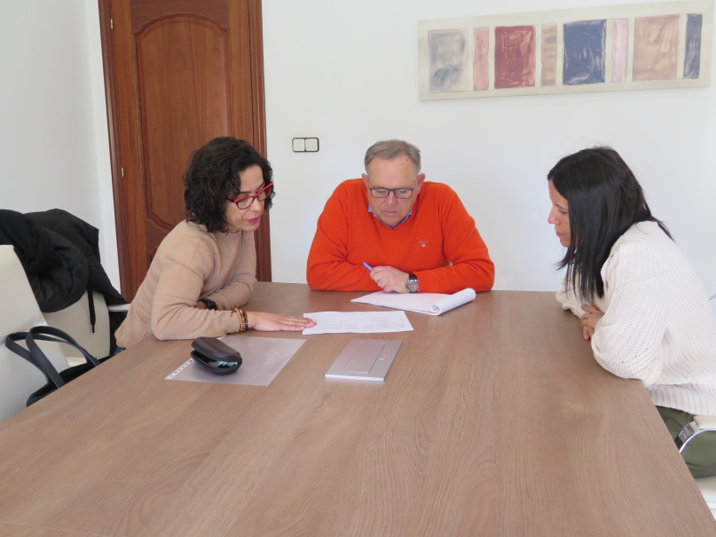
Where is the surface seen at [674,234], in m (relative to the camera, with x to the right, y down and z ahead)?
(1.75, -0.19, 3.38)

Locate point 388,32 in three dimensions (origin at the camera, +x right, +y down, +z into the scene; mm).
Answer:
(171, -1337, 3457)

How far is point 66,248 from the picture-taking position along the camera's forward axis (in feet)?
6.68

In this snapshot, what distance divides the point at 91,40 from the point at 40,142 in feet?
2.72

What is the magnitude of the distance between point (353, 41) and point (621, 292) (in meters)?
2.63

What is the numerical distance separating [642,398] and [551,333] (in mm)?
430

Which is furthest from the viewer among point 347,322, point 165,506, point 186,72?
point 186,72

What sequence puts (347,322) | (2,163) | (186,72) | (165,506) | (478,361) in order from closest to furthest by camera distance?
(165,506) < (478,361) < (347,322) < (2,163) < (186,72)

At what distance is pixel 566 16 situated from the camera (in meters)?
3.24

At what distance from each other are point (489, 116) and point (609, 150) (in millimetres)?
1988

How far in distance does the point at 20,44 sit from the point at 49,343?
7.91ft

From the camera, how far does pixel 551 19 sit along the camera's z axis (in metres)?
3.26

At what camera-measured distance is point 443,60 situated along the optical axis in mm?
3401

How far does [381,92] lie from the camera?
11.5ft

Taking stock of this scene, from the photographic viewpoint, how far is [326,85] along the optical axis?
3.58 meters

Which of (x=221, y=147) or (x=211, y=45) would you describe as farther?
(x=211, y=45)

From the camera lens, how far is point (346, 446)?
978 millimetres

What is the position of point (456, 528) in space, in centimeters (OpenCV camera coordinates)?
(12, 32, 77)

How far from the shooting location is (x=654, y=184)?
3336 millimetres

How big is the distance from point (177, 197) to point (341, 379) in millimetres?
2925

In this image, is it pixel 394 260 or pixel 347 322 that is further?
pixel 394 260

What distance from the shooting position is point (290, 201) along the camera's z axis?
3733mm

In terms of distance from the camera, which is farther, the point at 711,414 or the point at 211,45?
the point at 211,45
